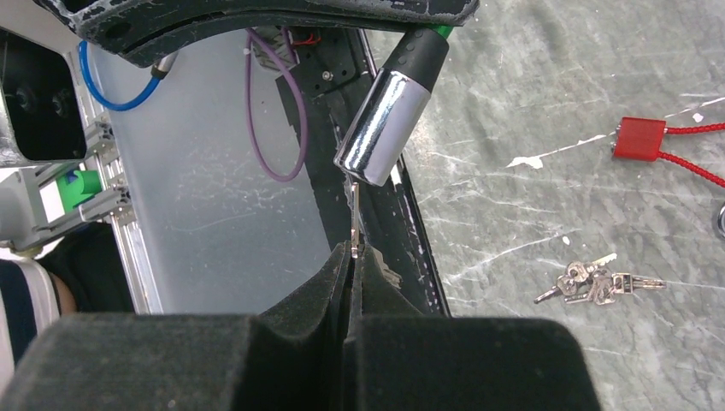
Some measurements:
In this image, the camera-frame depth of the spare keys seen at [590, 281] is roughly 345 mm.
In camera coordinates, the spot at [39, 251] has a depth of 866 mm.
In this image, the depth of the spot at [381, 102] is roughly 130 mm.
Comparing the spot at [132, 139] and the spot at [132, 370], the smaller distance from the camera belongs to the spot at [132, 370].
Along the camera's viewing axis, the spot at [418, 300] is 427 mm out.
